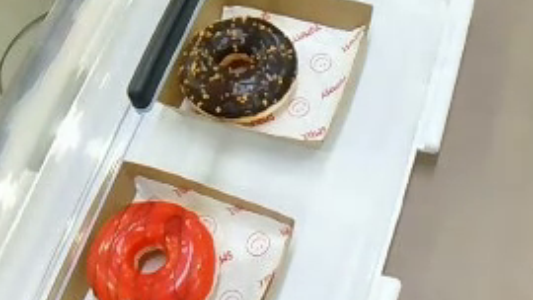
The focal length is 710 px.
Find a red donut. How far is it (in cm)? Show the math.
Position in the image: (164, 295)
Edge pixels: (87, 264), (216, 264)
Span in the image = 216 - 87 = 129 px
True span ≈ 9.1 cm
Distance = focal length * true span / span in the image = 710 * 9.1 / 129 = 50.1 cm
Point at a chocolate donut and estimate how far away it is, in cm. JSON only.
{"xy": [239, 68], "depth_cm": 55.5}
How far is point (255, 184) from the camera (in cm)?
52.4
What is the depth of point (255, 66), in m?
0.553
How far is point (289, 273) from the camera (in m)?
0.487
